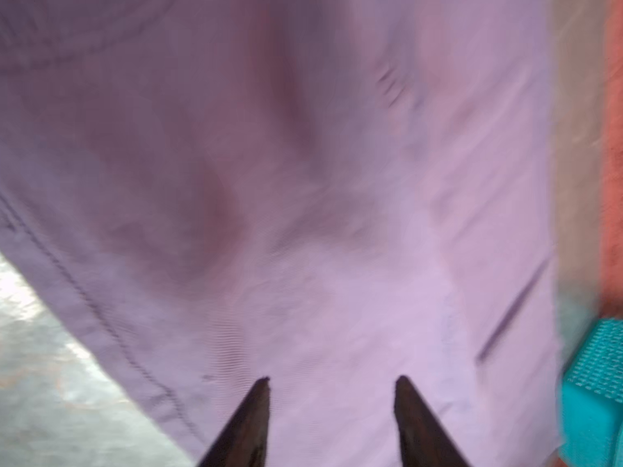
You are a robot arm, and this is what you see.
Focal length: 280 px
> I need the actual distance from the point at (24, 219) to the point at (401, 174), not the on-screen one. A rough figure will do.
20 cm.
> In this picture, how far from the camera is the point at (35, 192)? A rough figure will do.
11 cm.
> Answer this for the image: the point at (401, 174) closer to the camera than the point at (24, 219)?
Nope.
